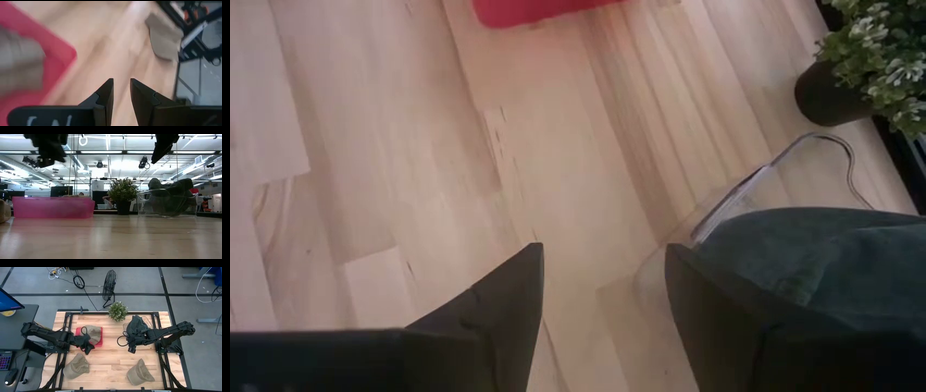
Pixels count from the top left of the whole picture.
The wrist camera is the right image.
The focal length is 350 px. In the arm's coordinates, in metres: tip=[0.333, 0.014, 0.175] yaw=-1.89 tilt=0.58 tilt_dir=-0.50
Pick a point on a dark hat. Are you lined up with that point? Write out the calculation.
Dark hat: pixel (818, 273)
Going straight down, the gripper lands at: (562, 267)
Error right in the picture ~ 0.139 m
Error up in the picture ~ -0.004 m
Picture right, in the arm's axes = (cos(yaw), sin(yaw)) = (cos(-1.89), sin(-1.89)) = (-0.314, -0.949)
Picture up, in the arm's axes = (-sin(yaw), cos(yaw)) = (0.949, -0.314)
Move = error right * picture right + error up * picture up = 0.139 * (-0.314, -0.949) + (-0.004) * (0.949, -0.314) = (-0.047, -0.131) m
Target = tip + move = (0.333, 0.014) + (-0.047, -0.131) = (0.286, -0.117) m
Length of the move = sqrt((-0.047)**2 + (-0.131)**2) = 0.139 m
Lined up (within 0.02 m)? 0.139 >= 0.02, so no
